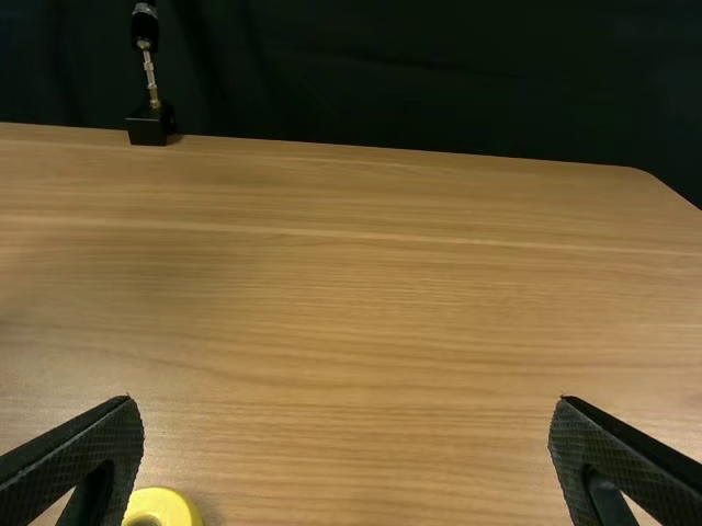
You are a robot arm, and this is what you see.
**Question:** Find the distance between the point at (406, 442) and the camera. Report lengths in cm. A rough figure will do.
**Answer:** 25 cm

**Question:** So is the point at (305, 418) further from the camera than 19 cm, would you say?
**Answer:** yes

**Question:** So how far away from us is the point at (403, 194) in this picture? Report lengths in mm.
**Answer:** 494 mm

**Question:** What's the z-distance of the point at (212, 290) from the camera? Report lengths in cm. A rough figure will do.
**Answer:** 34 cm

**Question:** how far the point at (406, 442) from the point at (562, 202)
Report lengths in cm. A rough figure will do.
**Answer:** 39 cm

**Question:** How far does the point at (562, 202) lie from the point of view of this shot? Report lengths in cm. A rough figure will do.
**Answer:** 51 cm

